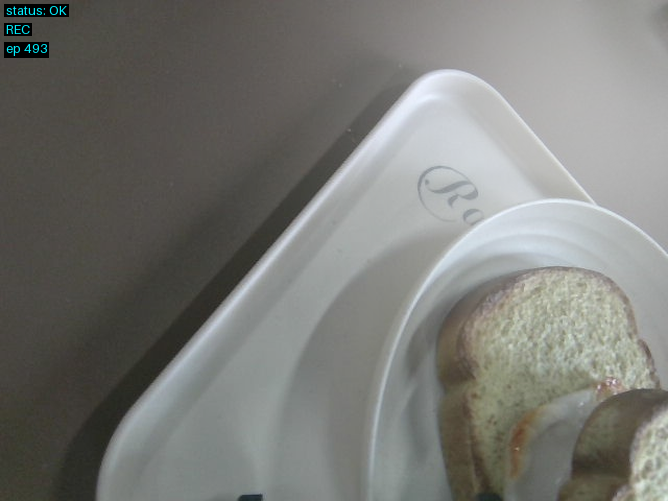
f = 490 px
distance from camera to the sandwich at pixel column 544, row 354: 7.5 inches
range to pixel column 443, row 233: 8.0 inches
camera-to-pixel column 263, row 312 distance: 6.4 inches
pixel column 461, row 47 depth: 9.1 inches
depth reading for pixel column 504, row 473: 6.7 inches
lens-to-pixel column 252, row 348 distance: 6.3 inches
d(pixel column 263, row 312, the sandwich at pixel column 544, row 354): 4.4 inches
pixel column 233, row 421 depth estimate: 6.0 inches
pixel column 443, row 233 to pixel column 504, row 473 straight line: 3.7 inches
